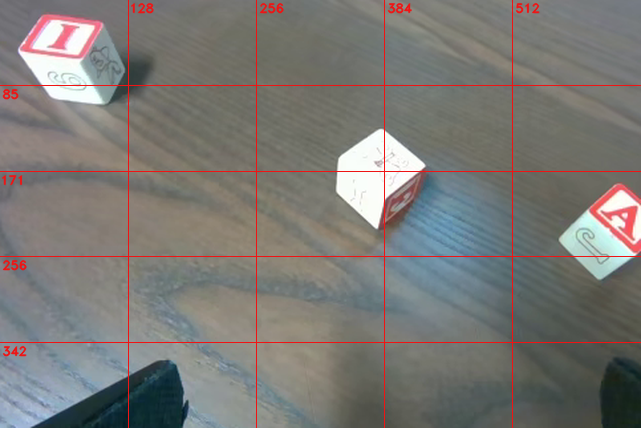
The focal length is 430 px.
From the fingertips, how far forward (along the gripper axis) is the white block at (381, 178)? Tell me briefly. Estimated 118 mm.
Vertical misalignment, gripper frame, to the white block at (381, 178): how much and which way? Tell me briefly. Nudge it 13 mm up.
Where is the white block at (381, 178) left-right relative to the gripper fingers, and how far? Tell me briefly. It comes to 2 mm left.
